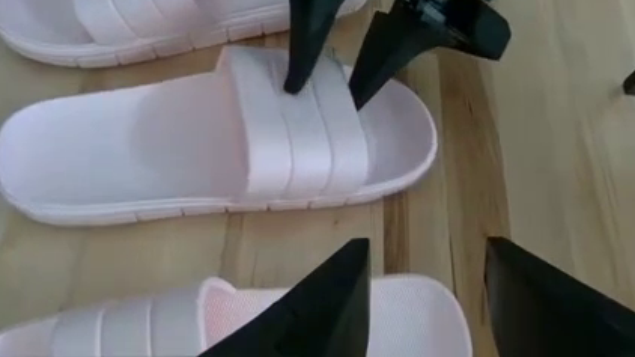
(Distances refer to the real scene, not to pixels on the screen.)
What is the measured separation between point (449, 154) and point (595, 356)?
0.29m

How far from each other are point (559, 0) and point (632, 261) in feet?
0.78

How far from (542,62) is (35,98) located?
1.216 feet

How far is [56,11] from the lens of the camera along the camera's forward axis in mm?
339

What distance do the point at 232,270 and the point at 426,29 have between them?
185 millimetres

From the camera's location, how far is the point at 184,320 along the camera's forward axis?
0.753ft

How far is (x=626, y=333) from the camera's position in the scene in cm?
5.8

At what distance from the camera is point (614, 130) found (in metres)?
0.35

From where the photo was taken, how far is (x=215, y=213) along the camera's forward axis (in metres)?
0.31

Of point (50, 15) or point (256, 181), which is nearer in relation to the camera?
point (256, 181)

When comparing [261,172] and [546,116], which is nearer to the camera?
[261,172]

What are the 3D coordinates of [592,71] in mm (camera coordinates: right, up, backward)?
(230, 90, -377)

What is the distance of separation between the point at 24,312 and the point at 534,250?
0.31m

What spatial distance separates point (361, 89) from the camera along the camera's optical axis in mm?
287

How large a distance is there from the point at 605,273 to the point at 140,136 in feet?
1.03

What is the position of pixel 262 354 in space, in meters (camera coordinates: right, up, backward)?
(-0.006, -0.021, -0.060)

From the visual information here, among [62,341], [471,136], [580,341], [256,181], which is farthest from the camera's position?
[471,136]

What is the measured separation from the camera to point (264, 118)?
272 mm

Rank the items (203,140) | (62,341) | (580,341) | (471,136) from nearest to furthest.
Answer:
(580,341) → (62,341) → (203,140) → (471,136)

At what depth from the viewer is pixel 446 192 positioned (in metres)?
0.33

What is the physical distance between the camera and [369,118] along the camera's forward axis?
0.32 meters

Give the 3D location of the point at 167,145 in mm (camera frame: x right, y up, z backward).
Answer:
(-87, 20, -305)

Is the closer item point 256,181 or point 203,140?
point 256,181
